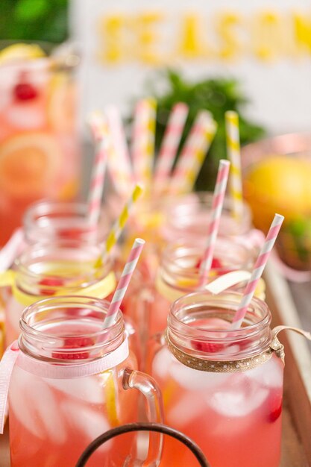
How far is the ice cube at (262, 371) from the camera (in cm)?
66.4
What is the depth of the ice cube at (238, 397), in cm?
65.2
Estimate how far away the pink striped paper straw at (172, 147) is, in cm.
106.8
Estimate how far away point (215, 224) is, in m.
0.77
